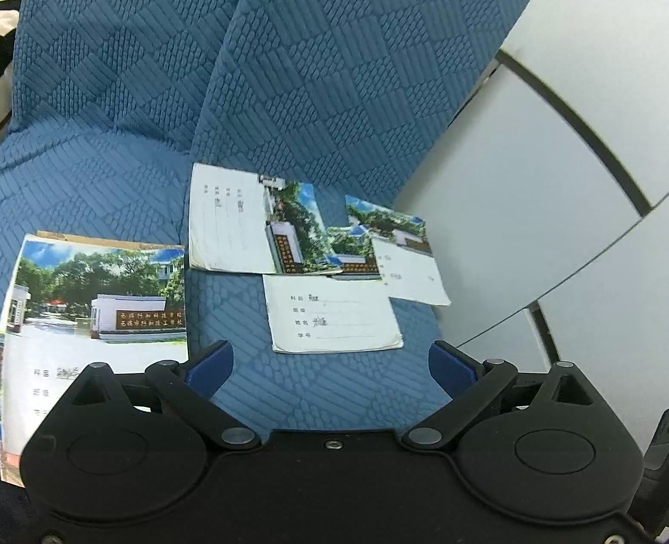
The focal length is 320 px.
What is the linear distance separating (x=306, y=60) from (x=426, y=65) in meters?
0.172

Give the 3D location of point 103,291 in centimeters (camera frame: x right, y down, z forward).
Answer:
(-20.3, 2.0, 22.4)

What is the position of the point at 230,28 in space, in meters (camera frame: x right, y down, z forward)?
(-0.130, -0.299, 0.289)

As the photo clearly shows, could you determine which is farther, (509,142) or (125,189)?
(509,142)

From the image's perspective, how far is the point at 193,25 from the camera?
0.938 ft

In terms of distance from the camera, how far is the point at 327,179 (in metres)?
0.511

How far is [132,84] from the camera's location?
1.074 feet

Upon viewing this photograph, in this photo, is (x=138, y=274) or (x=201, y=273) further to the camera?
(x=201, y=273)

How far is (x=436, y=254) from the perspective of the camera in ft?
1.960

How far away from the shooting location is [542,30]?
0.328 meters

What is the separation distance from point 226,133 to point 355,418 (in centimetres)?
40.4

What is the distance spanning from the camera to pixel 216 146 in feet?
1.333

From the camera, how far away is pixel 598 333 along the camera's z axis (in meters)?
0.312

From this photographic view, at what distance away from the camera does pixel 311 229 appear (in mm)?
455

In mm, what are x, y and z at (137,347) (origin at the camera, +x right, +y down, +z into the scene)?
(-163, 64, 221)

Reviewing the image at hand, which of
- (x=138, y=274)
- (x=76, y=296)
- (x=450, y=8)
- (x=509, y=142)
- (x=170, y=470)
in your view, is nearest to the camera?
(x=170, y=470)

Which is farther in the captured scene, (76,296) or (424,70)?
(424,70)

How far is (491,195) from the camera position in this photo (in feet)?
1.594

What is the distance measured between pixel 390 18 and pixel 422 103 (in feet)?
0.478

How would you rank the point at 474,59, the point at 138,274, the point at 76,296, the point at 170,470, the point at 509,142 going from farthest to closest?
1. the point at 509,142
2. the point at 474,59
3. the point at 138,274
4. the point at 76,296
5. the point at 170,470

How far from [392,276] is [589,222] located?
314 mm

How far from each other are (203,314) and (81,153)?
319mm

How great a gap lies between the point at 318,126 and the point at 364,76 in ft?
0.332
